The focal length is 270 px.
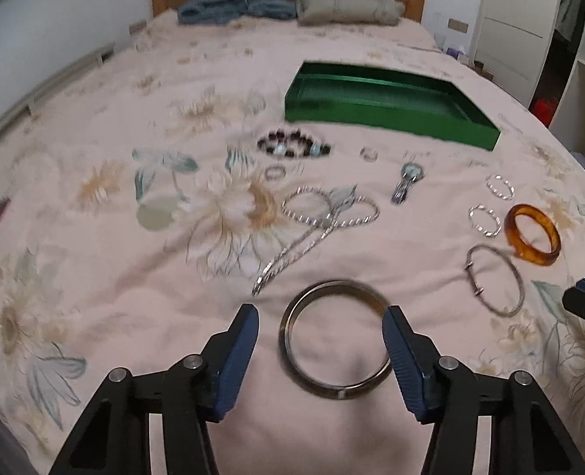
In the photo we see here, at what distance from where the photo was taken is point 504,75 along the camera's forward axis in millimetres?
1057

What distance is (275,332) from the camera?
0.523ft

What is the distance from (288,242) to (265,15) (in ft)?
4.954

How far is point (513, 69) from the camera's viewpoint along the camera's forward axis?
96.2 cm

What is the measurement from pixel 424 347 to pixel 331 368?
0.080 m

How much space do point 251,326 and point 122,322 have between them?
11.5 cm

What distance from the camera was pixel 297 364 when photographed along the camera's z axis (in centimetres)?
14.4

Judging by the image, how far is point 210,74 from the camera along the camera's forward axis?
1.601 ft

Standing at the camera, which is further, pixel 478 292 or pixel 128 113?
pixel 128 113

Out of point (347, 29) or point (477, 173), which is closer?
point (477, 173)

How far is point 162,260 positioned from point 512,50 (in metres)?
1.970

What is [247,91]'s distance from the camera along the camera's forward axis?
1.284 ft

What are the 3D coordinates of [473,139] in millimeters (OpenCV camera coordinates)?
(242, -136, 287)

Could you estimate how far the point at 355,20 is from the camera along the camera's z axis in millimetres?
986

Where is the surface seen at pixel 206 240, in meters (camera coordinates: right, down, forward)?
(-0.066, 0.002, 0.197)

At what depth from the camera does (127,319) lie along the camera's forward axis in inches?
6.15

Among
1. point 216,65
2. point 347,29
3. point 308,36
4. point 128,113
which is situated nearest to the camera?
point 128,113

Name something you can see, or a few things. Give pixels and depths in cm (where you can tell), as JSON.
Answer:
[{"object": "watch", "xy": [408, 180], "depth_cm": 24.6}, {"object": "dark bangle", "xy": [335, 343]}]
